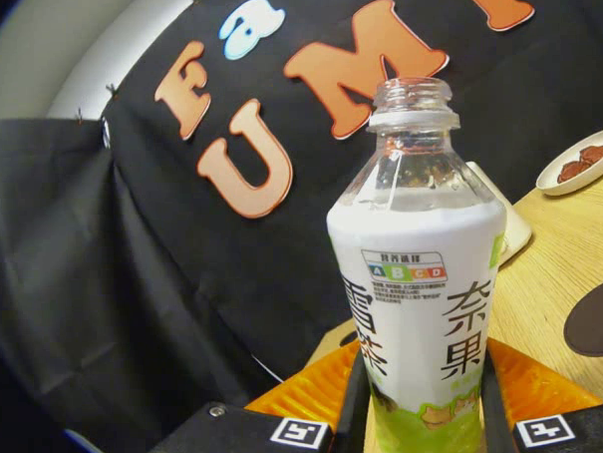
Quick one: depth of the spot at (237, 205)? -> Close to 89.8 centimeters.
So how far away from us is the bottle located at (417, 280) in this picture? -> 8.1 centimeters from the camera.
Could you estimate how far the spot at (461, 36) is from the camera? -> The spot at (461, 36) sits about 55.7 centimeters away.
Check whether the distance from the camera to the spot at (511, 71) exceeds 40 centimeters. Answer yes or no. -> Yes.
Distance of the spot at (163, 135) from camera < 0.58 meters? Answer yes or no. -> No.
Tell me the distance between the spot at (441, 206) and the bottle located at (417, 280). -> Roughly 2.4 centimeters.
